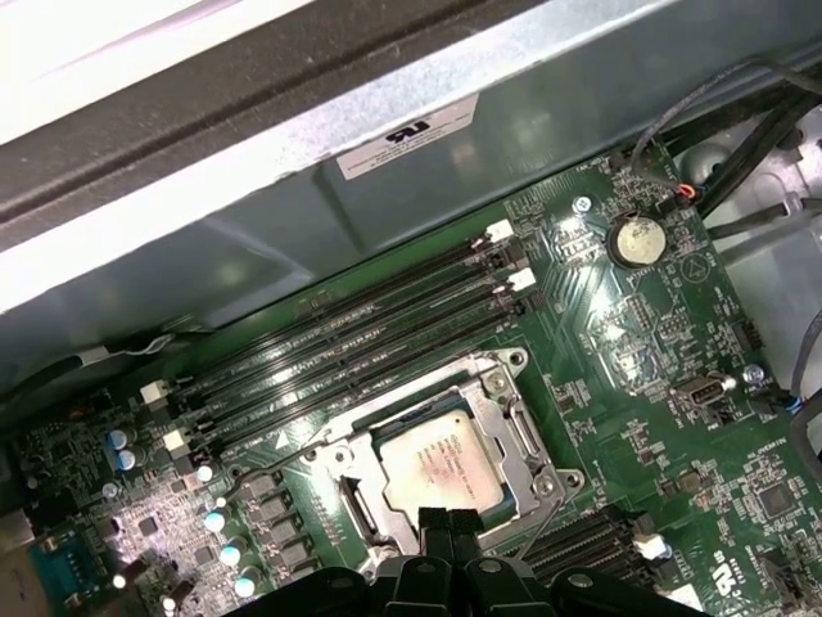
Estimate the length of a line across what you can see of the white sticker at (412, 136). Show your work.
True size: about 3.0 cm
Opposite edges: (340, 169), (475, 108)
Size in pixels = sqrt((475 - 340)^2 + (169 - 108)^2) = 148 px
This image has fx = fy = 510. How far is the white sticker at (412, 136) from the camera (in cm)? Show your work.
Depth = focal length * true size / size in pixels = 510 * 3.0 / 148 = 10.3 cm
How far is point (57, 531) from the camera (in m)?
0.207
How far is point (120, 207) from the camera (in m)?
0.063
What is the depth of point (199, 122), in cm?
6.3
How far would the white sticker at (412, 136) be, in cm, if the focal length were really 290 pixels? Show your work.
Depth = focal length * true size / size in pixels = 290 * 3.0 / 148 = 5.9 cm
